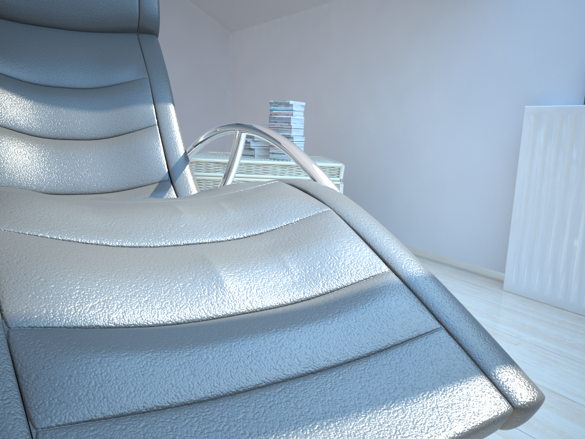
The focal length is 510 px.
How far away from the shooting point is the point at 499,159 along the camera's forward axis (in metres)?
2.36

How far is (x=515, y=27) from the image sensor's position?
7.42 ft

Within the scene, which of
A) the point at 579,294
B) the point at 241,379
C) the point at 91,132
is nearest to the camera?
the point at 241,379

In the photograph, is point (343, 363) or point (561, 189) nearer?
point (343, 363)

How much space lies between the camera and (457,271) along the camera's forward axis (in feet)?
8.29

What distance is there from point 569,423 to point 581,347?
54 centimetres

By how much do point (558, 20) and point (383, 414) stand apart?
6.96 ft

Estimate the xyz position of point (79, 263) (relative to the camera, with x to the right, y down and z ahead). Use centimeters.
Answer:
(-26, 5, 61)

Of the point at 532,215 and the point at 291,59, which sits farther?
the point at 291,59

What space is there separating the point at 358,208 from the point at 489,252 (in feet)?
5.68

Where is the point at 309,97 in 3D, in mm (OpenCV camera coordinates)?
(124, -867, 3602)

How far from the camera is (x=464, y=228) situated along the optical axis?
255 centimetres

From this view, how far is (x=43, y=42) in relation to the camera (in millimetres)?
1641

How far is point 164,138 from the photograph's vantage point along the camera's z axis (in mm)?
1626

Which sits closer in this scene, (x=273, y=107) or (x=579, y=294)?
(x=579, y=294)

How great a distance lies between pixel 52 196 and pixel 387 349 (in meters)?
0.59

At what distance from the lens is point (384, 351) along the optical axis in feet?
2.08

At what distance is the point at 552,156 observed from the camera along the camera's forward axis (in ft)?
6.65

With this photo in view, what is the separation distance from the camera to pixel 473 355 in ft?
2.13

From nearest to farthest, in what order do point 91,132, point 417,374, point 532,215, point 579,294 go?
point 417,374
point 91,132
point 579,294
point 532,215

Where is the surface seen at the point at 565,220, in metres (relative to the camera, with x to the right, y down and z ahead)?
(1.08, 0.00, 1.99)

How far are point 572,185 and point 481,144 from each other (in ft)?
1.83

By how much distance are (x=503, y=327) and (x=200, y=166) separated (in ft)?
4.75
